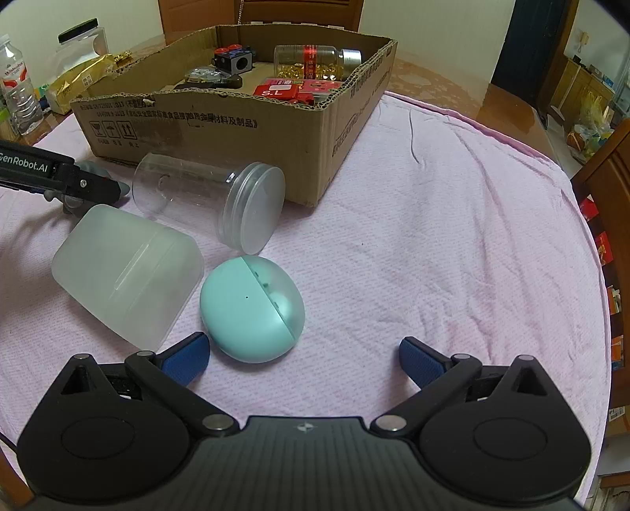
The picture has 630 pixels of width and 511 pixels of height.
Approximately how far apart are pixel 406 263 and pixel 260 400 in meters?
0.117

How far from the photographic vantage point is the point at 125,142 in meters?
0.198

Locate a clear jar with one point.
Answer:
[208, 200]

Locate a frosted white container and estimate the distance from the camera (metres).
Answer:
[126,271], 0.121 metres

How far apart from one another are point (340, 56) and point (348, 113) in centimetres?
14.1

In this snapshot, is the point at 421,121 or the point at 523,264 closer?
the point at 523,264

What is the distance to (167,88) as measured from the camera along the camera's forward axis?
27.8cm

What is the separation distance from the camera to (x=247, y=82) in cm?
28.2

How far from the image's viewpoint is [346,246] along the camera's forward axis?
0.183m

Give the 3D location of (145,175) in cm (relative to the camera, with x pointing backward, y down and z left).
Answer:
(-15.9, -6.0, 10.0)

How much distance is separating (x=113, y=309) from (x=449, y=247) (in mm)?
201

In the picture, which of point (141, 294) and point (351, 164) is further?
point (351, 164)

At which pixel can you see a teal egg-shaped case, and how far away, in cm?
(252,309), 13.5 cm

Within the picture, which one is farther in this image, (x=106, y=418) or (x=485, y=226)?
(x=485, y=226)

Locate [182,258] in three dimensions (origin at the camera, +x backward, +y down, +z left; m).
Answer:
(-0.138, -0.005, 0.061)

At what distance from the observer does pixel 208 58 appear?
1.041 ft

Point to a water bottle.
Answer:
[17,90]

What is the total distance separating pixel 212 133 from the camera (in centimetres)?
16.1

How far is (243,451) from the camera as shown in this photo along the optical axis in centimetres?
4.7

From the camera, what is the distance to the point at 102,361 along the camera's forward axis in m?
0.139

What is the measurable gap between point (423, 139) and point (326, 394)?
0.244 meters
